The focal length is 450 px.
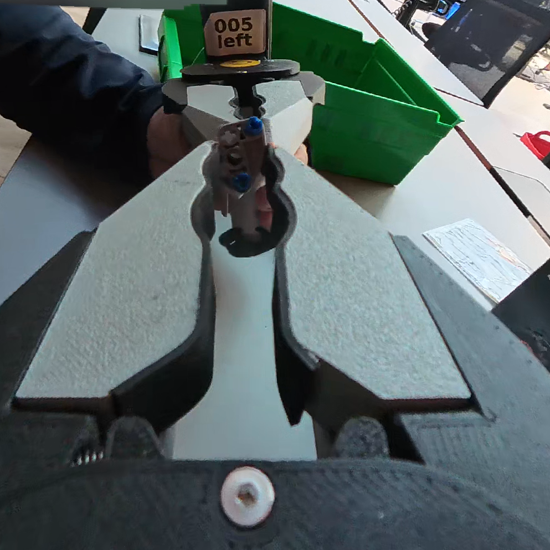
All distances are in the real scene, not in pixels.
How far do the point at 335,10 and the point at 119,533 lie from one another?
1240 mm

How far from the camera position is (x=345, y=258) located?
0.298 feet

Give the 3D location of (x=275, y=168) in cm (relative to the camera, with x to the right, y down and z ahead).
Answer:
(0.0, -3.0, 11.9)

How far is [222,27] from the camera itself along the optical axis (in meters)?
0.257

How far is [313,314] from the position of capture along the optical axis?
3.16 inches

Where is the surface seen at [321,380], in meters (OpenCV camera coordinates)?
(0.007, 0.015, 0.074)

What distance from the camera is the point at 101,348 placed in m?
0.072

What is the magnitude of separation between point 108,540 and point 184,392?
26 mm

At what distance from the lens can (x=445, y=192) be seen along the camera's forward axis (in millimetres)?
559

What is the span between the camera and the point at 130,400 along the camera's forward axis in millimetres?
68

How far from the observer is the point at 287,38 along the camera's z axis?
530 mm

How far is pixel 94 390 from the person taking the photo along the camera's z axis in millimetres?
67

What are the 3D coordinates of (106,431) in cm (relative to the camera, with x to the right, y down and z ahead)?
(-2.4, 2.1, 6.6)

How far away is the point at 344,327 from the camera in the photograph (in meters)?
0.079

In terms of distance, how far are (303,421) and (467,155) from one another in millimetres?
553
